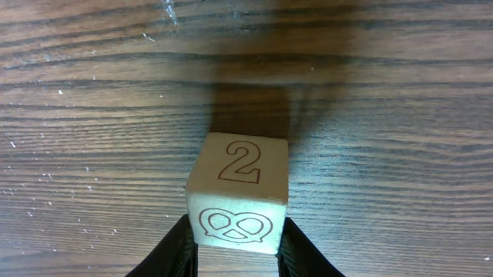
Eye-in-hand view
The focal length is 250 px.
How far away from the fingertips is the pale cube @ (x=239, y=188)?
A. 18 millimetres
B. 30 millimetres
B. 30 millimetres
